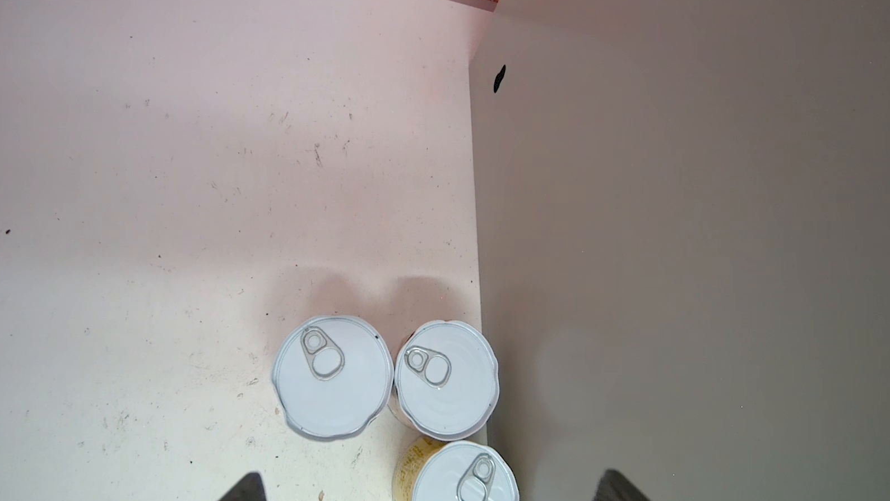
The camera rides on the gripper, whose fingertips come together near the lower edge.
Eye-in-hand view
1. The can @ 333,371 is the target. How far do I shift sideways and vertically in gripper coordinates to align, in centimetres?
You'd move 5.8cm left and 6.6cm down.
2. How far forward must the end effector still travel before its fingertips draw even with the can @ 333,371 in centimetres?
The can @ 333,371 is 12.9cm ahead.
